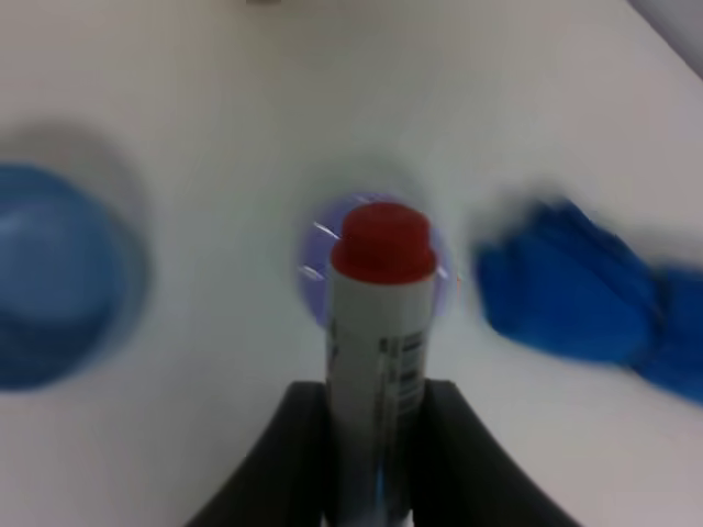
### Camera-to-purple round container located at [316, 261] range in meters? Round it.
0.37 metres

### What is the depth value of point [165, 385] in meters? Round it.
0.37 metres

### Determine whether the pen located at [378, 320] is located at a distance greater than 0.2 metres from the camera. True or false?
False

